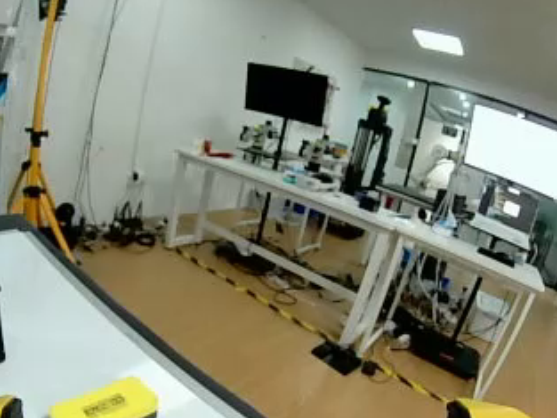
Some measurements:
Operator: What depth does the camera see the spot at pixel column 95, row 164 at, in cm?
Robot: approx. 256.1 cm
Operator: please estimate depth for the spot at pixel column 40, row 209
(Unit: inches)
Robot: approx. 67.7 in
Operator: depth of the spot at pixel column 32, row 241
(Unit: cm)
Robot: approx. 63.6 cm
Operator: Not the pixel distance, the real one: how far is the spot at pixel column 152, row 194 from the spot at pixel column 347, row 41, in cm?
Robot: approx. 382.3 cm
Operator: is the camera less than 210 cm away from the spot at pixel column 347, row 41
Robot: no
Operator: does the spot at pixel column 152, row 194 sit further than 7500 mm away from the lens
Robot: no
